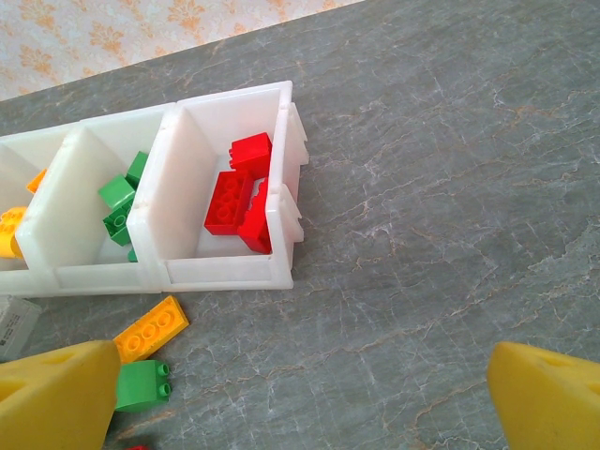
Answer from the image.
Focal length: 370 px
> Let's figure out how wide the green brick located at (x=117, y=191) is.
1.3 inches
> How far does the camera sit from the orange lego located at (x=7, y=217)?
15.8 inches
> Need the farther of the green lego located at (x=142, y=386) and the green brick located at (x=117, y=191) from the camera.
the green brick
